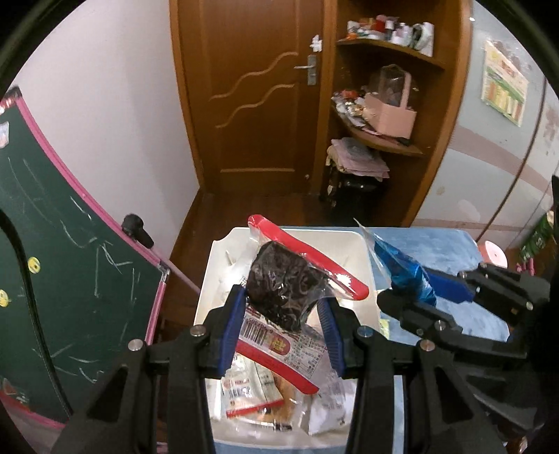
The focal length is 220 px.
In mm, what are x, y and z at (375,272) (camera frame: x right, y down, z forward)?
(192, 70, 392)

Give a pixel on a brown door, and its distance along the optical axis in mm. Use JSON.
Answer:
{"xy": [252, 98], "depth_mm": 1085}

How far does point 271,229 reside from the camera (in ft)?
0.39

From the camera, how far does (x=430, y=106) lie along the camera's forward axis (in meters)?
0.57

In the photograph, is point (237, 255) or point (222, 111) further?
point (222, 111)

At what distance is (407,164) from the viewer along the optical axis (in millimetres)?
834

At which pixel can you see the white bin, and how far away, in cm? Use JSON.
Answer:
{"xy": [346, 244], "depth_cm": 36.1}

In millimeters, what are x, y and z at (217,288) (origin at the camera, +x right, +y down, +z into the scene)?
(-99, 85, 339)

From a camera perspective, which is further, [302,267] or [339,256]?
[339,256]

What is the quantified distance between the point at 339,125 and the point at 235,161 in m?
0.74

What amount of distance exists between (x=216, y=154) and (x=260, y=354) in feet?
4.86

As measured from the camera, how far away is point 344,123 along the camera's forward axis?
34.01 inches

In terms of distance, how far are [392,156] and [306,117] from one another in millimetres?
574

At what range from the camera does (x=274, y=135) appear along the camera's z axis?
127.9 cm

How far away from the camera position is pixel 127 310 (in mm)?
391

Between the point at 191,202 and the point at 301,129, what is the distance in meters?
0.91

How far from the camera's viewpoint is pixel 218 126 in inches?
48.23

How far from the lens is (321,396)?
0.700 ft

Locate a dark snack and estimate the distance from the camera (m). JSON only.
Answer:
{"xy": [283, 290], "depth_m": 0.105}

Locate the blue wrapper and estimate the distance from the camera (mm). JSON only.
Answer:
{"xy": [402, 269], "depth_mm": 100}

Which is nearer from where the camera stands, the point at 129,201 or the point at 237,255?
the point at 237,255
